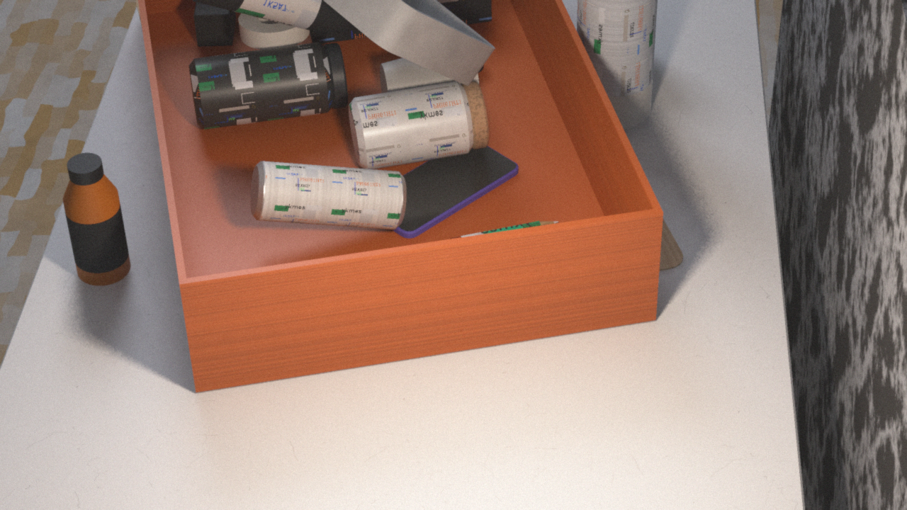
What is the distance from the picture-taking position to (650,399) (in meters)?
1.525

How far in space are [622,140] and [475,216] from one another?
179 mm

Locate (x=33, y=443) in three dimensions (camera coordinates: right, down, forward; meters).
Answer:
(-0.343, 0.154, 1.500)

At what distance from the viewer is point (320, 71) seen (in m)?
1.788

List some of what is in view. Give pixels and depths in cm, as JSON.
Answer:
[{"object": "phone", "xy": [451, 187], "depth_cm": 172.8}]

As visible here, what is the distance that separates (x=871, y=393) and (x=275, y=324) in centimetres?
48.2

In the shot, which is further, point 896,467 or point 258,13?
point 258,13

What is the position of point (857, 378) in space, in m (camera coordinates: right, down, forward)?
(0.333, 0.102, 1.515)

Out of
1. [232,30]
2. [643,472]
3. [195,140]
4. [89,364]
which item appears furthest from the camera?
[232,30]

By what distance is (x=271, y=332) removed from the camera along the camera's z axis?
1514 mm

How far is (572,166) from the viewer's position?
5.784ft

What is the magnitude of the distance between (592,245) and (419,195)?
24.8 centimetres

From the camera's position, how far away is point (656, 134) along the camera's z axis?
180.8 cm

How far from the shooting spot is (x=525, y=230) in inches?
59.25

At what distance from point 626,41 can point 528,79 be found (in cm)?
15.9

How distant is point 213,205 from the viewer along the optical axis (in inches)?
68.01

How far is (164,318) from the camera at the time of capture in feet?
5.295
